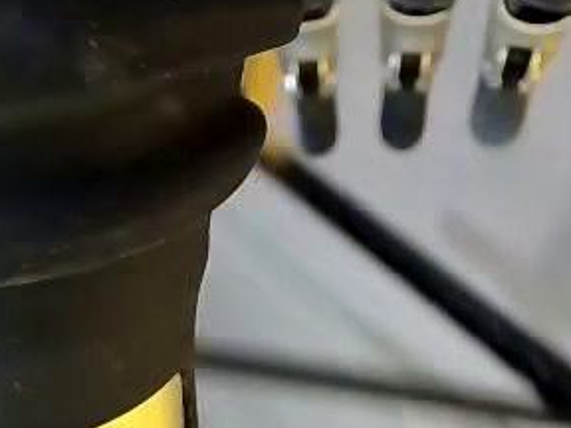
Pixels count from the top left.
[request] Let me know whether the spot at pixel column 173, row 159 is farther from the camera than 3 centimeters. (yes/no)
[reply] Yes.
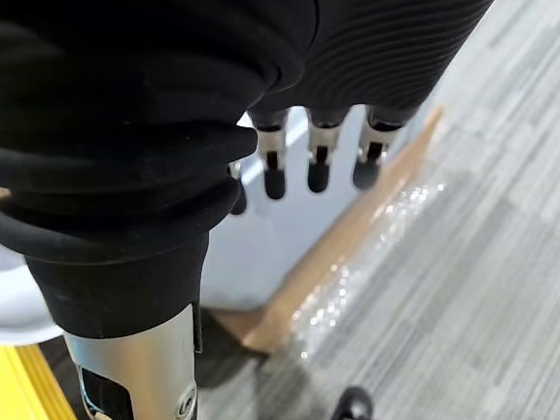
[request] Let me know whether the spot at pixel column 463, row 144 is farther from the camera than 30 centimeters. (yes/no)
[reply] Yes.
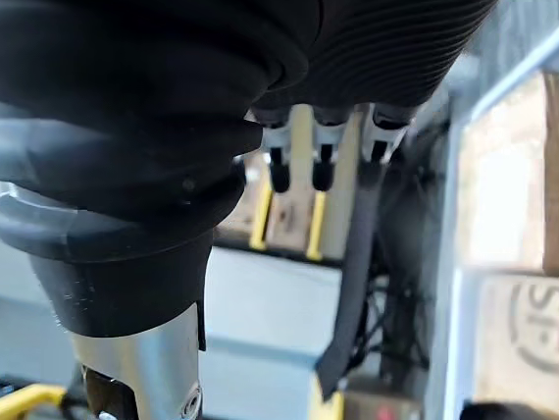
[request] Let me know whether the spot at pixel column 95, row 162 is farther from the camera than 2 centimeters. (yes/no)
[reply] Yes.
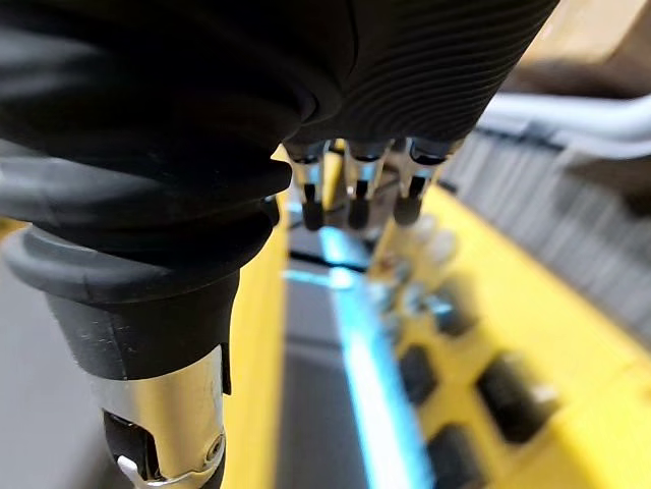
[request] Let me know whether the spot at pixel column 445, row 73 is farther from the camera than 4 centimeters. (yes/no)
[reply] Yes.
